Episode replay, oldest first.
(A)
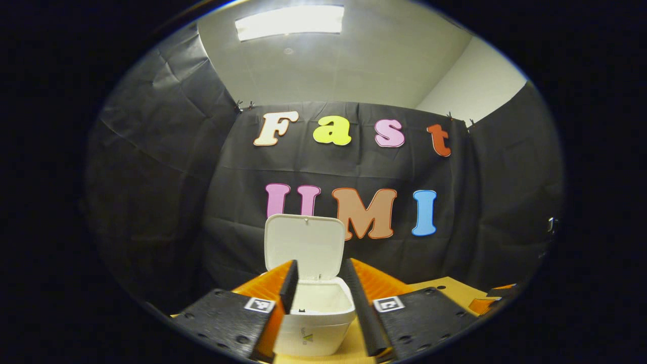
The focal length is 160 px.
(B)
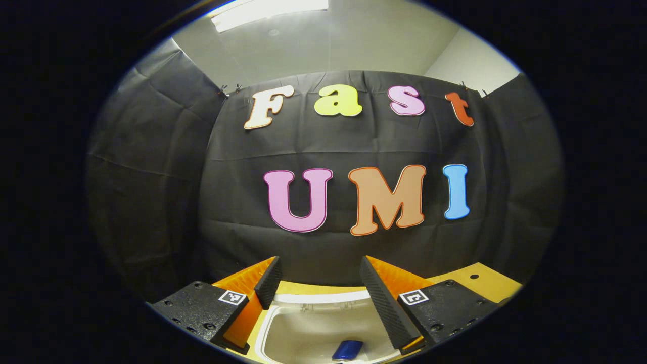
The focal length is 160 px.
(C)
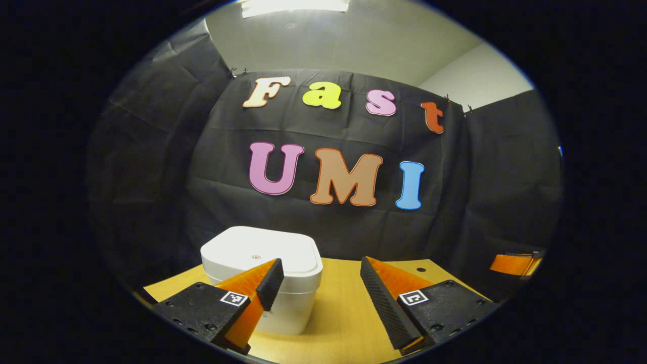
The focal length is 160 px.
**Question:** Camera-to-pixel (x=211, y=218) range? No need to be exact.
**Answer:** 755 mm

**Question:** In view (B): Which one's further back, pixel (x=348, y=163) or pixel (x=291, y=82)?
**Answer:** Pixel (x=291, y=82)

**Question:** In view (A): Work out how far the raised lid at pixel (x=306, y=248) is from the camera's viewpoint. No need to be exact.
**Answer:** 345 mm

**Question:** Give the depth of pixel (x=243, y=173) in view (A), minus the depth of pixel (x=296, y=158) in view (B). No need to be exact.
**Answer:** 203 mm

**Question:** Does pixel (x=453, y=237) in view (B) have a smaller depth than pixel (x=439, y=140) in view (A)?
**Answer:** Yes

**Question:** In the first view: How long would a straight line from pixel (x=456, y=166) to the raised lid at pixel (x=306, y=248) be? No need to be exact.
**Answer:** 934 mm

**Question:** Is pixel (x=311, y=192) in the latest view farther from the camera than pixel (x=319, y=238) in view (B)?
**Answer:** Yes

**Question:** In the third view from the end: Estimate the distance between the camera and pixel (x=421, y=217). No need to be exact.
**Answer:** 712 mm

